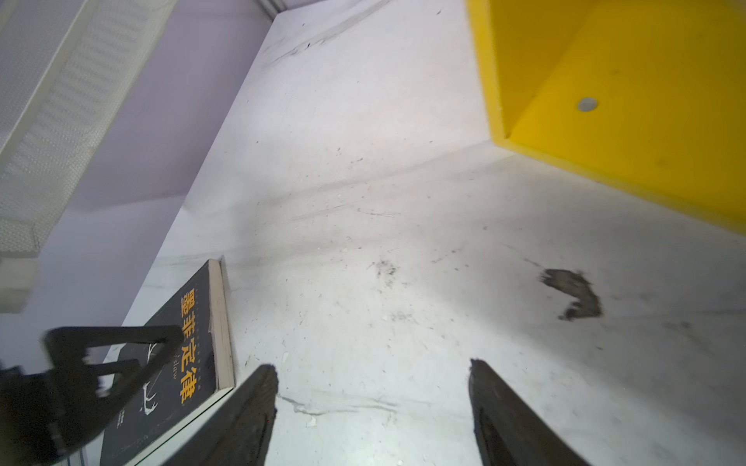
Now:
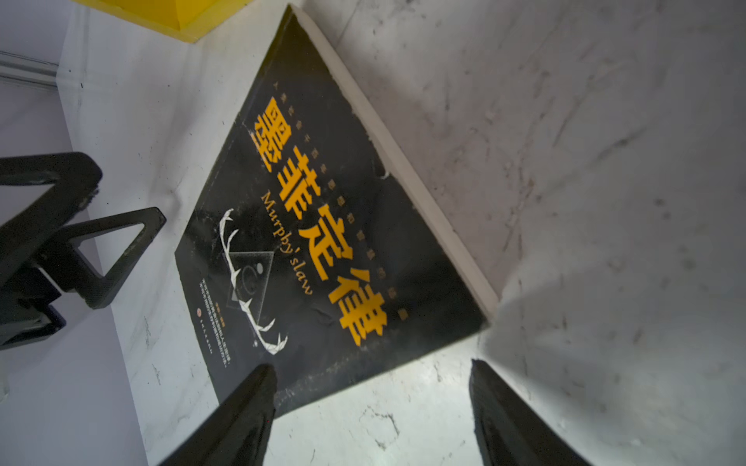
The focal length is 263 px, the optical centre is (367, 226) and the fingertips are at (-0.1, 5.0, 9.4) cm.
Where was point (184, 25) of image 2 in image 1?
[514, 141]
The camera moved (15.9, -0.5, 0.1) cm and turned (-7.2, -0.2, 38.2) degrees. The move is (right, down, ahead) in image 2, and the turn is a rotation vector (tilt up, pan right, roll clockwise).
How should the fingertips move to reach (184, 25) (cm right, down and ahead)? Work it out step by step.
In image 1: (514, 141)
Lens distortion: small
With the camera's turn undone = (514, 141) rotated by (7.2, 0.2, -38.2) degrees = (424, 24)
Disparity in x = 424 − 184 = 240 px
Pixels from centre = 424 − 367 = 57 px
Depth = (focal length × move right − pixels from centre × move ahead) ÷ disparity = (263 × 15.9 − 57 × 0.1) ÷ 240 = (4181.7 − 5.7) ÷ 240 = 4176 ÷ 240 = 17.4 cm
Right of the camera ≈ -12.2 cm
Down from the camera ≈ -12.6 cm
Offset = (right, down, depth) − fingertips = (-12.2, -12.6, 17.4) − (-0.1, 5.0, 9.4) = (-12.1, -17.6, 8.0) cm
If I closed now, would that point be between the fingertips? no
